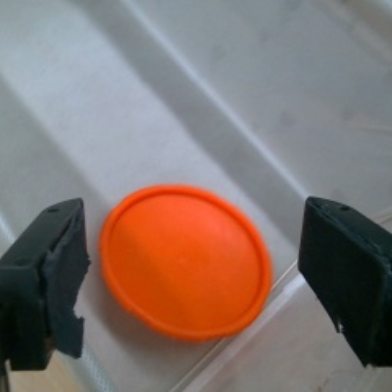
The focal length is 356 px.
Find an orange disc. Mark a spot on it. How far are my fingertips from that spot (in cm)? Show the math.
Where the fingertips would meet: at (192, 216), depth ≈ 11.2 cm
Orange disc: at (186, 260), depth ≈ 30.1 cm
Ahead = object depth - fingertip depth = 30.1 - 11.2 = 18.9 cm
Right of the fingertips ≈ 1.0 cm
Down from the fingertips ≈ 4.8 cm
Distance = √(ahead² + right² + down²) = √(18.9² + 1.0² + 4.8²) = 19.5 cm
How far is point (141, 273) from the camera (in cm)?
28.9
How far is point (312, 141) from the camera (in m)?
0.34
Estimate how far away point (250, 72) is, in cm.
35.7
